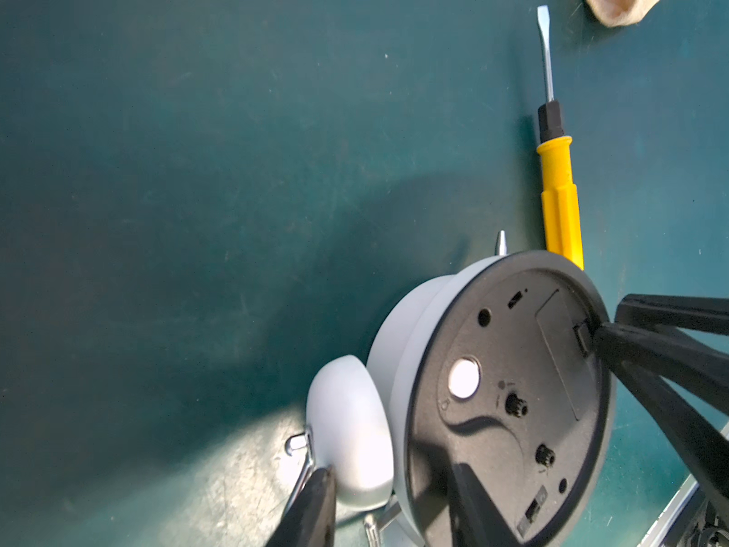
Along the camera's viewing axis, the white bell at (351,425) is nine centimetres out.
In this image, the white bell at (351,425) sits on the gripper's left.
